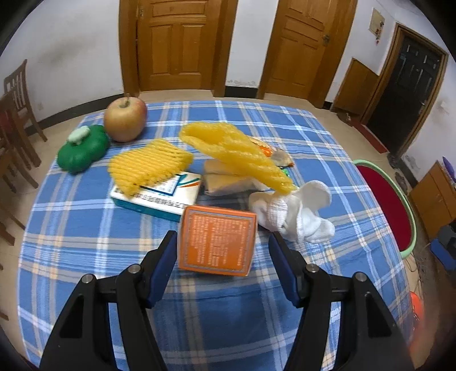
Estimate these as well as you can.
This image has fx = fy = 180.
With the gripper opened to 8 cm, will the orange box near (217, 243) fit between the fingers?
yes
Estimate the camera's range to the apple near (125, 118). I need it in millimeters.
It's about 192 mm away.
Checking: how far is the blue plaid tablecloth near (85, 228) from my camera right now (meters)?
That's 0.139 m.
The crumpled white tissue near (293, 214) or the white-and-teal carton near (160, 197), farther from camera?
I'd go with the white-and-teal carton.
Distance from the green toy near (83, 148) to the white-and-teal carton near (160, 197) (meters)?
0.150 m or so.
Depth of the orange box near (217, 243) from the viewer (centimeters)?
Approximately 10.7 cm.
